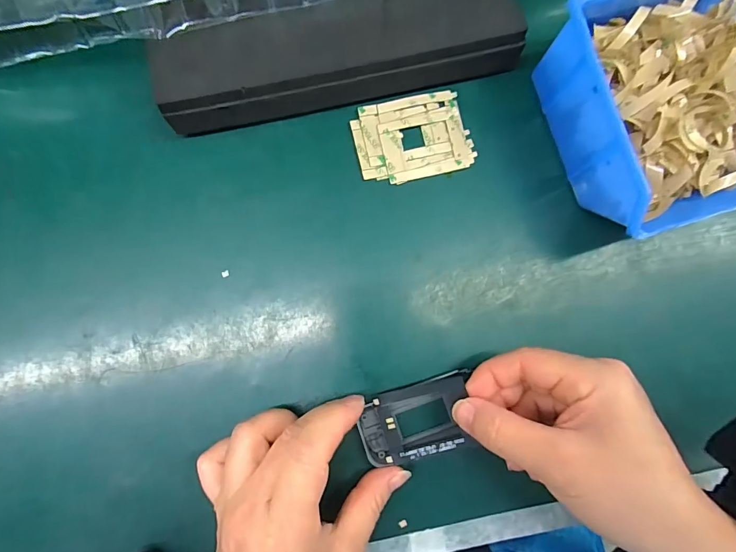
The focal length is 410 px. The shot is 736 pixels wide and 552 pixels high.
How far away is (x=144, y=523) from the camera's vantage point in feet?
0.769

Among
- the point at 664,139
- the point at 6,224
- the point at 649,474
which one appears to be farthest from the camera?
the point at 6,224

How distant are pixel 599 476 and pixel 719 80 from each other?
21.5 centimetres

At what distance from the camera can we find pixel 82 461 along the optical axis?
0.235 metres

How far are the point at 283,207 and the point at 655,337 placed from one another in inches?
9.85

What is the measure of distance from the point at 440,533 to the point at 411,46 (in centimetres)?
28.1

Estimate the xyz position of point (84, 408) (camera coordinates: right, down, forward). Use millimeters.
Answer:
(-166, 78, 238)

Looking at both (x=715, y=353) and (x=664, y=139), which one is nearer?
(x=664, y=139)

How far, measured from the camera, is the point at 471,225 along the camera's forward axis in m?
0.262

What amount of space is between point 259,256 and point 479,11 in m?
0.191

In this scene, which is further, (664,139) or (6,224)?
(6,224)

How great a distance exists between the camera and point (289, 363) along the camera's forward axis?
249mm

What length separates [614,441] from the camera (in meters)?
0.180

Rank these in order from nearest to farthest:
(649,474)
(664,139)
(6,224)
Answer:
(649,474) → (664,139) → (6,224)

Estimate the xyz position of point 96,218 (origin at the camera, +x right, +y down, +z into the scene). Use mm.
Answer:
(-169, -36, 253)

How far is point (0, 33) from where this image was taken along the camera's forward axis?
0.230 metres

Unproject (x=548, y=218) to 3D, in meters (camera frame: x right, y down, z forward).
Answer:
(0.116, -0.037, 0.268)

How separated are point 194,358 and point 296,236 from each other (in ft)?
0.314

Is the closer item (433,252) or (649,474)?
(649,474)

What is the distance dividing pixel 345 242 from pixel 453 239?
2.70 inches

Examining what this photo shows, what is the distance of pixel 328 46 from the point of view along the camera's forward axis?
9.22 inches

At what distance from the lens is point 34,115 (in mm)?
258

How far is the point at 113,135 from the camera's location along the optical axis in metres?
0.259
